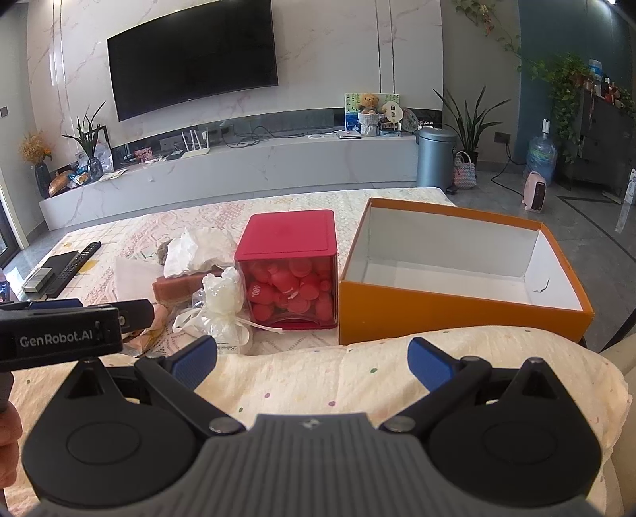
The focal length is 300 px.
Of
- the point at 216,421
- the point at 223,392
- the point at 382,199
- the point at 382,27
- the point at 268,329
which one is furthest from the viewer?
the point at 382,27

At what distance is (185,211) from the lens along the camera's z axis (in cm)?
75.2

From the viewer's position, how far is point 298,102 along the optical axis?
1.79 m

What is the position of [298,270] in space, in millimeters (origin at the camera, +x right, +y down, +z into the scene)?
(-18, 2, 346)

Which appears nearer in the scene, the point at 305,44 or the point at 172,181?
the point at 305,44

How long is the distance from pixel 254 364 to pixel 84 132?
2.49 metres

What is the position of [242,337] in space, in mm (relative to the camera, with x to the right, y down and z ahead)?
(-79, 76, 317)

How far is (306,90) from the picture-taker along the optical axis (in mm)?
1743

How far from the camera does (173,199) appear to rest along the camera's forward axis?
1.88 meters

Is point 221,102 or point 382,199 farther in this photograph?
point 221,102

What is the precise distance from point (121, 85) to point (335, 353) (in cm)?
227.3

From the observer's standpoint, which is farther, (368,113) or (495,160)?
(495,160)

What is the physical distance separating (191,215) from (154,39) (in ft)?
5.51

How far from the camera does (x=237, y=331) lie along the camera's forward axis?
0.31 m

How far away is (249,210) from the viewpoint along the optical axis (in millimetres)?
708

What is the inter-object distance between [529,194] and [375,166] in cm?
104.9

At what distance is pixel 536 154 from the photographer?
180.0 cm

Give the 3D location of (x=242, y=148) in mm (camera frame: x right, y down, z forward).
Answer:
(-458, -764, 1758)

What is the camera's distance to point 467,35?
57.20 inches

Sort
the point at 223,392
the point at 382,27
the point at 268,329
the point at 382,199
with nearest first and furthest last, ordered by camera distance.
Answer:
1. the point at 223,392
2. the point at 268,329
3. the point at 382,199
4. the point at 382,27

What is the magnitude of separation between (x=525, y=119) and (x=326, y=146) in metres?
1.75

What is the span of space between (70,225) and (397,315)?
2.72 m

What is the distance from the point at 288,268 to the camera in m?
0.35
